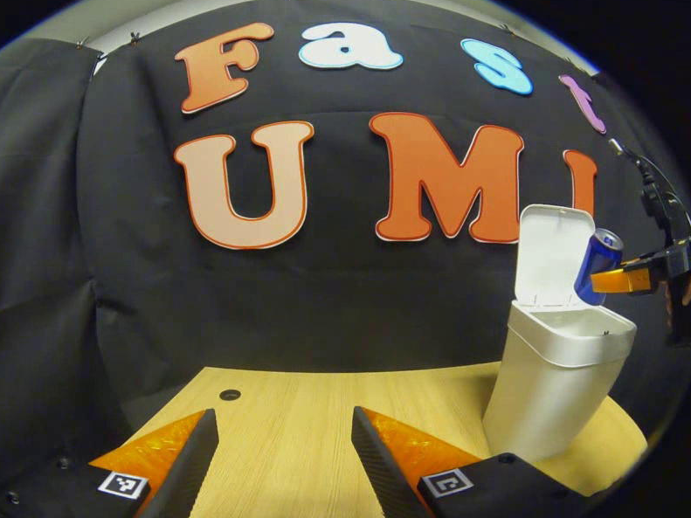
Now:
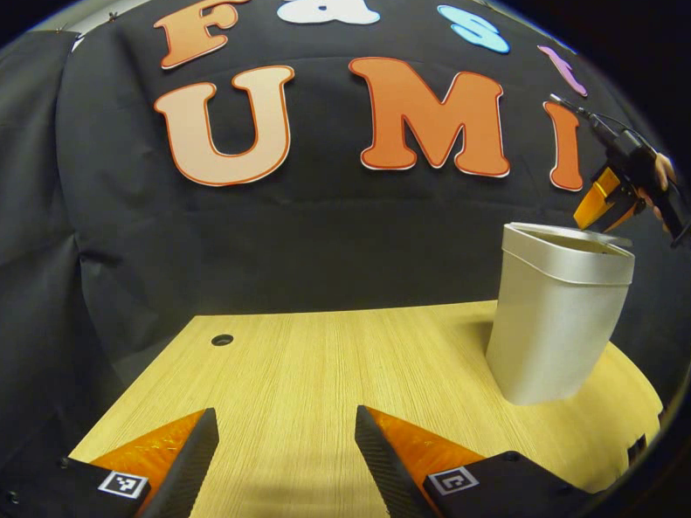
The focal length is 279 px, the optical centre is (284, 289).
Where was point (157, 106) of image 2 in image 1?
[177, 155]
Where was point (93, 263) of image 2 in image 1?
[108, 310]
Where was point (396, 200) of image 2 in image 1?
[408, 270]
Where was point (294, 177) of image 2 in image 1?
[309, 244]
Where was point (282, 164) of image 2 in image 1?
[298, 232]
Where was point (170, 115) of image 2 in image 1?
[190, 168]
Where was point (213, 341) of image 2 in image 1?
[221, 395]
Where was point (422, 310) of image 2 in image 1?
[427, 374]
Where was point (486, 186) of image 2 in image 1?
[498, 253]
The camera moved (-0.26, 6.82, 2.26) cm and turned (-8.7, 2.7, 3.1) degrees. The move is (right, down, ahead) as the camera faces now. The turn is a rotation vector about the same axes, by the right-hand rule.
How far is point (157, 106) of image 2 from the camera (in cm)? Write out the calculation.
In image 1: (177, 155)
Lens distortion: too large to triangulate
Depth by eye ≈ 50.0 cm
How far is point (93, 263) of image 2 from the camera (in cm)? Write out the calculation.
In image 1: (108, 310)
Lens distortion: too large to triangulate
Depth by eye ≈ 60.8 cm
